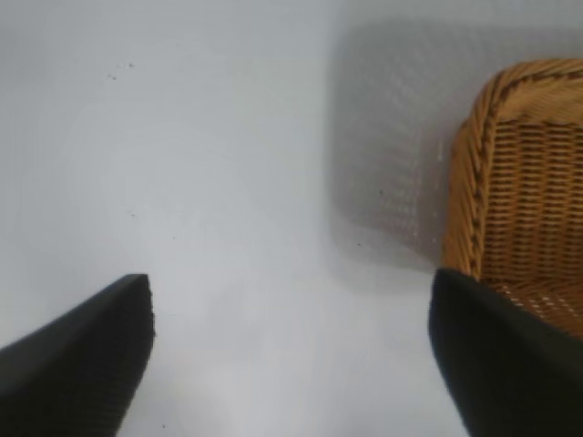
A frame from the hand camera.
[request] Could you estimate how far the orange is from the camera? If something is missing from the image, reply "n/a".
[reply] n/a
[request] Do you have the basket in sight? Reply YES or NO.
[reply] YES.
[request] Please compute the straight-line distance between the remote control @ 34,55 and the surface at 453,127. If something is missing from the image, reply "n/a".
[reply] n/a
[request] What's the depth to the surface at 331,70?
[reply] 29.2 centimetres.
